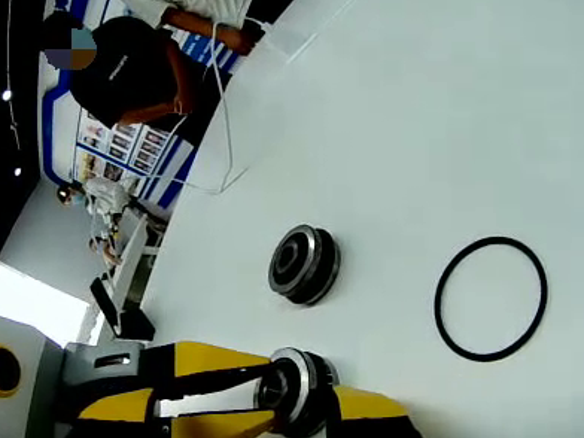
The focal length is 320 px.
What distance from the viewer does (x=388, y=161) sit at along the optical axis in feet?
0.555

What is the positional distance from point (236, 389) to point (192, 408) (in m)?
0.071

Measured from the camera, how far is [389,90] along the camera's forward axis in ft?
0.651

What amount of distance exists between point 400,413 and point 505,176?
0.094 metres

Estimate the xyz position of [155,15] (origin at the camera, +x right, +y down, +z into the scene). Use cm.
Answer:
(-50.9, -84.6, 100.3)

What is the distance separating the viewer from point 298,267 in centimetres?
16.1

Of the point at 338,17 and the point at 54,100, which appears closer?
the point at 338,17

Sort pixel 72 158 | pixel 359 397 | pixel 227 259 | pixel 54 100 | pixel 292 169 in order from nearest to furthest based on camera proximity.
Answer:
1. pixel 359 397
2. pixel 292 169
3. pixel 227 259
4. pixel 54 100
5. pixel 72 158

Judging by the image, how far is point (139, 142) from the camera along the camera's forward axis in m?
2.931

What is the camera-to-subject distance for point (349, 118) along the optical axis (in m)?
0.228

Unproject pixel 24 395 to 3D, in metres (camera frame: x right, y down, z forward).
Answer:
(-0.125, 0.084, 0.092)

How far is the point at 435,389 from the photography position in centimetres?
8.8

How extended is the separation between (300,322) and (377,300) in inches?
2.12

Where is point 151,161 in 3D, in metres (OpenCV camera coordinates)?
(-1.506, -0.649, 3.155)

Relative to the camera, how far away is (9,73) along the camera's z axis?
1.821 m

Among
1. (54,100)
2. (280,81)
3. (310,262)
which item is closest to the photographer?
(310,262)

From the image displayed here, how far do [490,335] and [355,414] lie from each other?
0.051 m

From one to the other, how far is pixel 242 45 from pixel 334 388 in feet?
4.134

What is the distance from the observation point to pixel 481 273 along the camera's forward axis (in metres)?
0.096

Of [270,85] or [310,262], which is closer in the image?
[310,262]

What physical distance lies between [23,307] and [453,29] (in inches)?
168.68

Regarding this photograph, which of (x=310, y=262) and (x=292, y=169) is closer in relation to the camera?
(x=310, y=262)

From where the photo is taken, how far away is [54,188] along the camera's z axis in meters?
3.427
